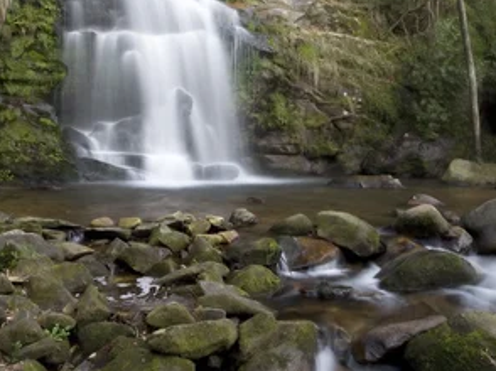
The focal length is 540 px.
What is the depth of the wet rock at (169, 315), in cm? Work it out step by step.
Edge pixels: (144, 319), (190, 310)
Actual size ~ 32.6 cm
Size in the image = sqrt((190 - 144)**2 + (319 - 310)**2) = 47 px
Distance = focal length * actual size / size in the image = 540 * 32.6 / 47 = 374.6 cm
